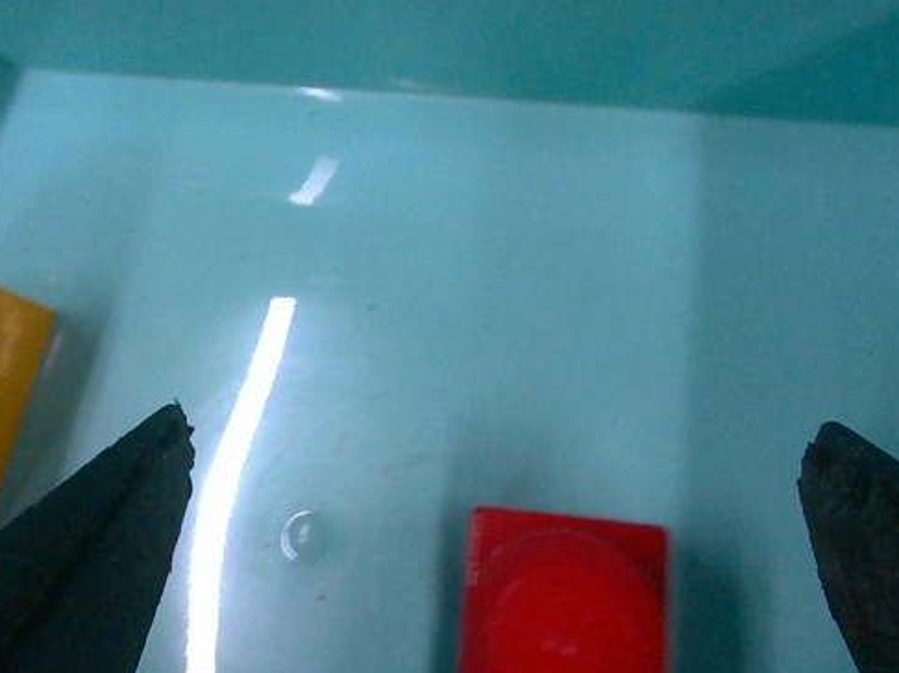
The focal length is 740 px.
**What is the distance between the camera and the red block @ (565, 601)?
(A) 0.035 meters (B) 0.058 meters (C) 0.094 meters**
(C) 0.094 meters

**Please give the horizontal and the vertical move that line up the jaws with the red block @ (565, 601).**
0.009 meters to the right / 0.013 meters down

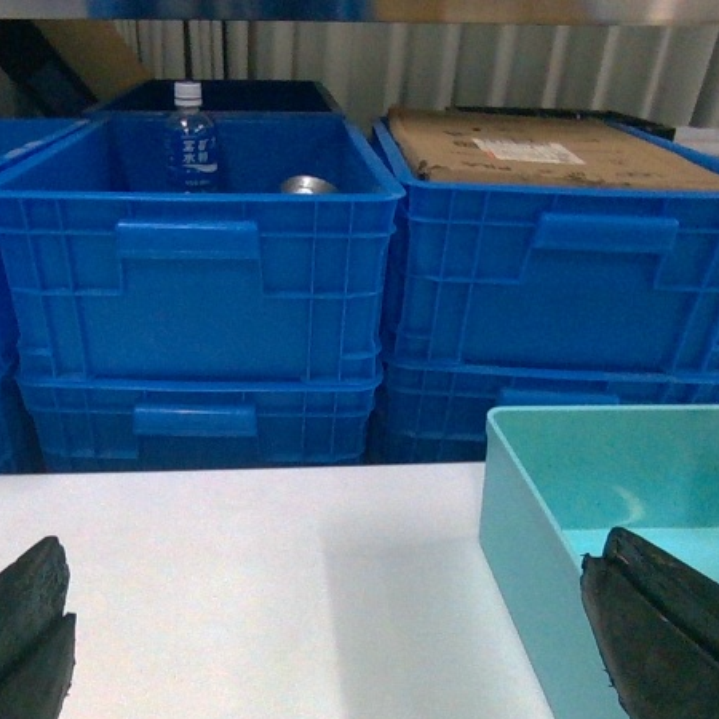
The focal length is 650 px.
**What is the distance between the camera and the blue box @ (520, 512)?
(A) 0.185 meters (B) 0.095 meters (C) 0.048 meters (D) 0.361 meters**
(D) 0.361 meters

